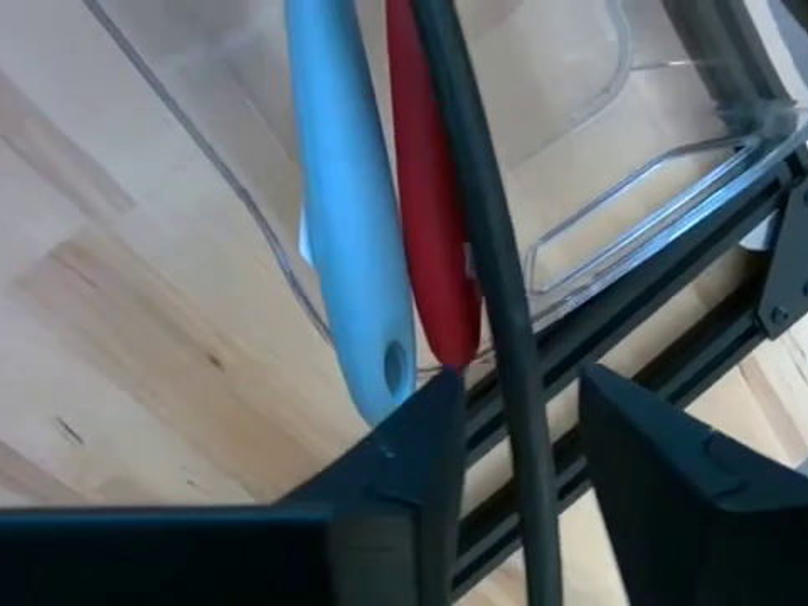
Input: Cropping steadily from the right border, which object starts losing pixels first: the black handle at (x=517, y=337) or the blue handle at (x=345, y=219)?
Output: The black handle
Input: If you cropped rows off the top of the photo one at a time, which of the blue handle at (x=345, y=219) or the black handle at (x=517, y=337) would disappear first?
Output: The blue handle
